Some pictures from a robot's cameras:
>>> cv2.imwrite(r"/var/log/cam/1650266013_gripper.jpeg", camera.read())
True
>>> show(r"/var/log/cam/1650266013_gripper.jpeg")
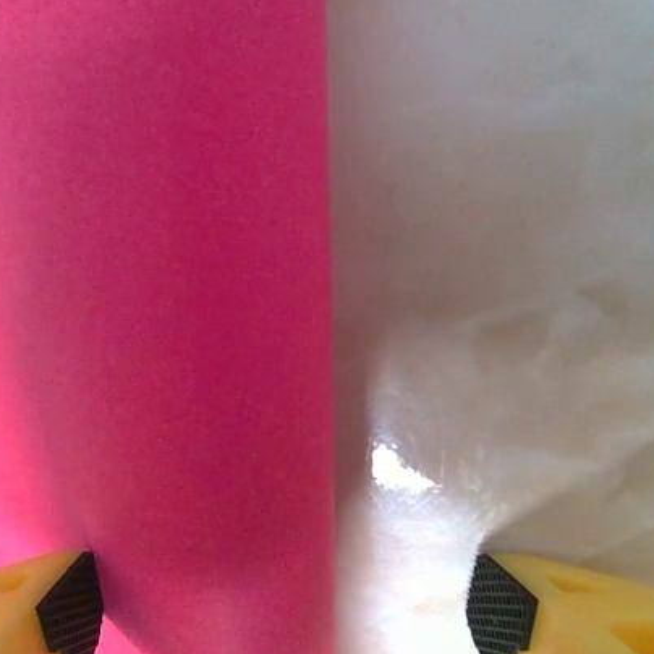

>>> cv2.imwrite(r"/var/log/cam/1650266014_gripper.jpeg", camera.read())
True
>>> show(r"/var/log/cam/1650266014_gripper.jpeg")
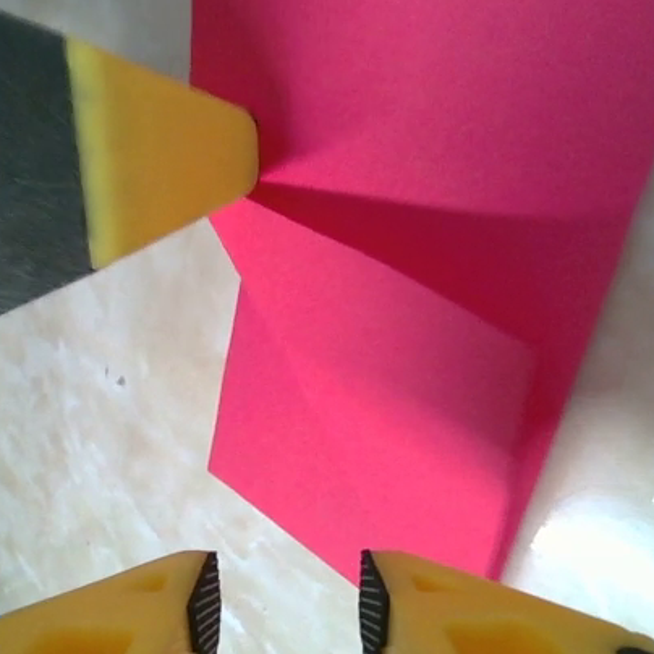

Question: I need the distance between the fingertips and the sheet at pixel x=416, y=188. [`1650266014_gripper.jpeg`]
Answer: 86 mm

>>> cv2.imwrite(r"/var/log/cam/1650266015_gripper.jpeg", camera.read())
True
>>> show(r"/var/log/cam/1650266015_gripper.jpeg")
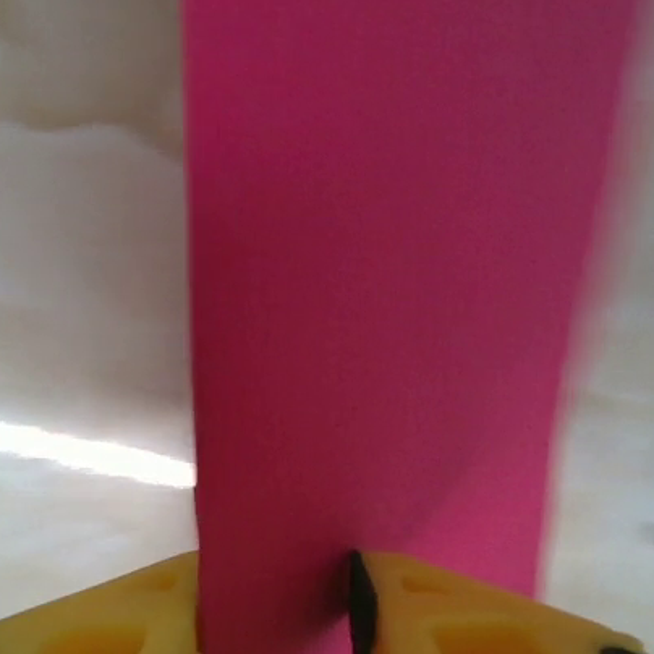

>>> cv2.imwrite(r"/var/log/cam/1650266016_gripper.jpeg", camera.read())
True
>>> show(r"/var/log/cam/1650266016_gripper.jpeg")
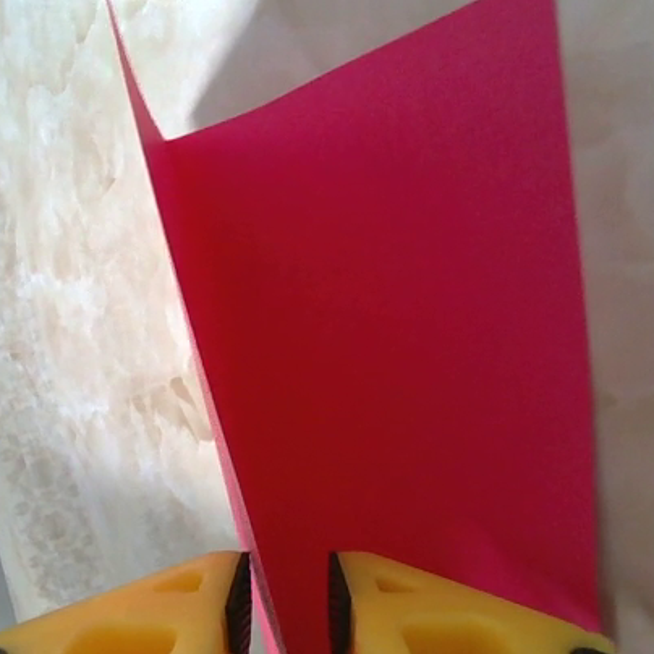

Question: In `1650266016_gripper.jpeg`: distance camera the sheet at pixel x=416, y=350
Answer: 105 mm

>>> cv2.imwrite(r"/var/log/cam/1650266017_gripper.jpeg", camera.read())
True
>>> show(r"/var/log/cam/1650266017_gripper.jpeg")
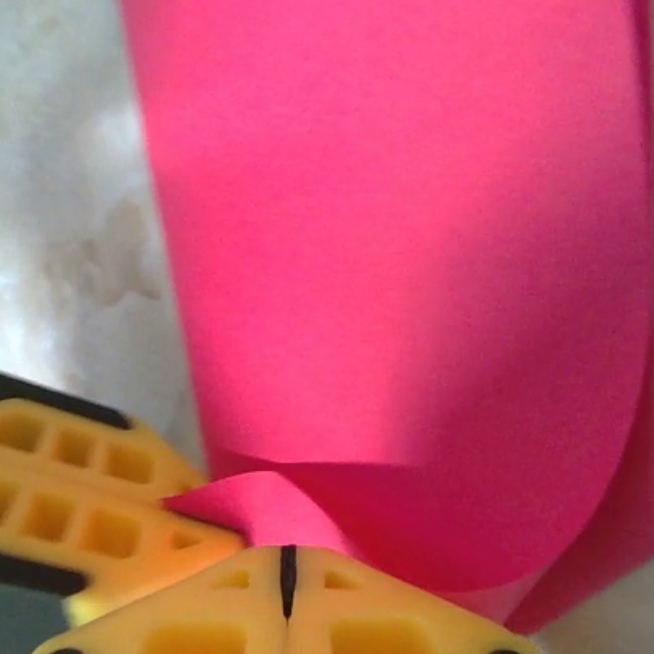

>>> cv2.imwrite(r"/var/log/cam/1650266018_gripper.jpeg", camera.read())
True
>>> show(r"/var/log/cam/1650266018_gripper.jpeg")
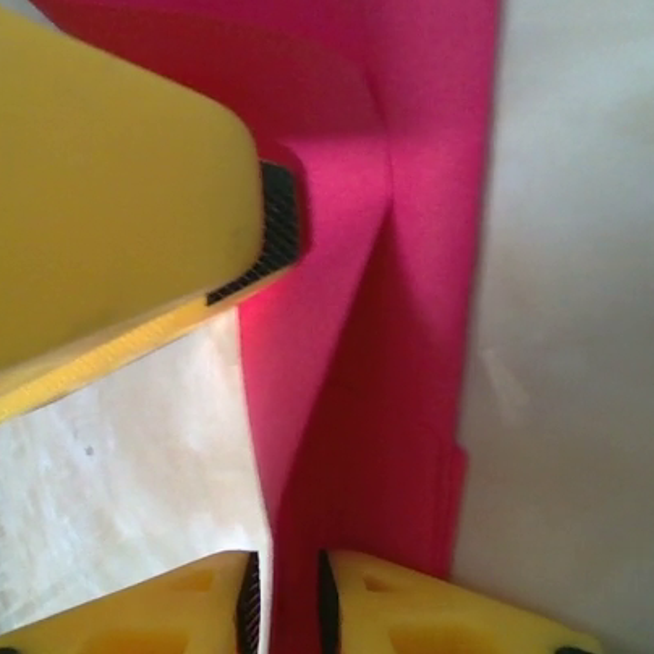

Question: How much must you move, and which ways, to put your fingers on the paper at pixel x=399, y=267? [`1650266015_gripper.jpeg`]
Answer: 19 mm to the right / 36 mm up / 36 mm forward

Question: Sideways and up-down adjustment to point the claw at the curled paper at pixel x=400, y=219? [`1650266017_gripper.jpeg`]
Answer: 17 mm to the right / 47 mm up

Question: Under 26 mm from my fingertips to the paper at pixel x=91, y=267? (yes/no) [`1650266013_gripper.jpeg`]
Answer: No

